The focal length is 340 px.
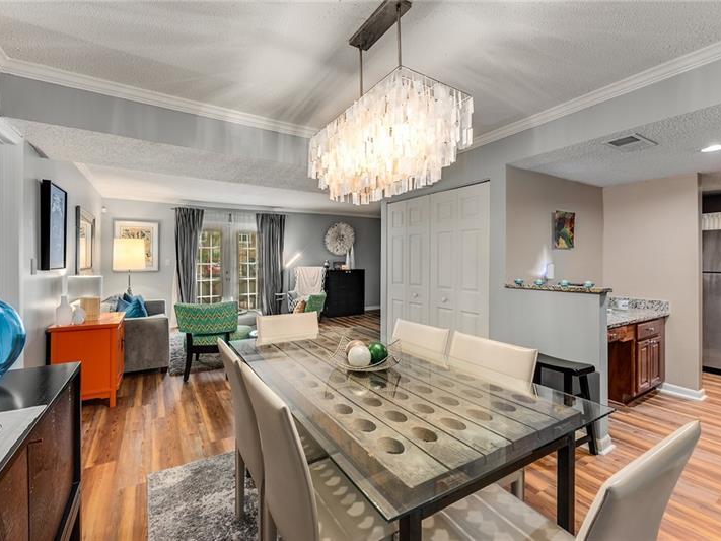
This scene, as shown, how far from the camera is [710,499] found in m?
1.93

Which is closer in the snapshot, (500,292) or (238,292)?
(500,292)

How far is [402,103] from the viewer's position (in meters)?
1.63

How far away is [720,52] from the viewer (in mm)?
1859

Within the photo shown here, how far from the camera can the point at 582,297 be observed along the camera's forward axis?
8.31 feet

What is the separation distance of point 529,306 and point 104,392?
371 cm

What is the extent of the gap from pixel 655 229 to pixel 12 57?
539cm

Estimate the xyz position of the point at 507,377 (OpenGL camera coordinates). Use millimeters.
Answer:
(716, -521, -1703)

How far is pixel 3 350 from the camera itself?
1043 millimetres

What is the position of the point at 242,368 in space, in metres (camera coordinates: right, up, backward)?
(-0.45, -0.38, -1.31)

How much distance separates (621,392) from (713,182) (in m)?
2.49

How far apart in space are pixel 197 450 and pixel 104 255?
5022mm

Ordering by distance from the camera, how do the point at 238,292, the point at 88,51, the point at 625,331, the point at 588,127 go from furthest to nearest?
the point at 238,292
the point at 625,331
the point at 588,127
the point at 88,51

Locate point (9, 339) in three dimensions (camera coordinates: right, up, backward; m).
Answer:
(-1.10, -0.22, -1.05)

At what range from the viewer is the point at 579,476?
2129mm

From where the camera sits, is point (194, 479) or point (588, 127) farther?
point (588, 127)

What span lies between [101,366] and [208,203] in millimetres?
4255

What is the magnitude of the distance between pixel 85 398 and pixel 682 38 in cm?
473

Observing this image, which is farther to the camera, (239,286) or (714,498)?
(239,286)

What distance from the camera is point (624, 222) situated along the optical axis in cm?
390

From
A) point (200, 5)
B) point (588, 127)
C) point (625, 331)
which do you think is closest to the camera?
point (200, 5)

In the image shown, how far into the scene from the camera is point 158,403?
3.06 metres

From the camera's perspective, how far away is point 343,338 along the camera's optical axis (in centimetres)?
245
